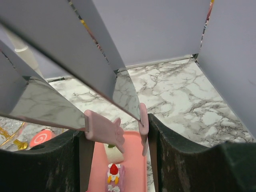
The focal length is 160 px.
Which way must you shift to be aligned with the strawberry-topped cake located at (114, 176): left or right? Left
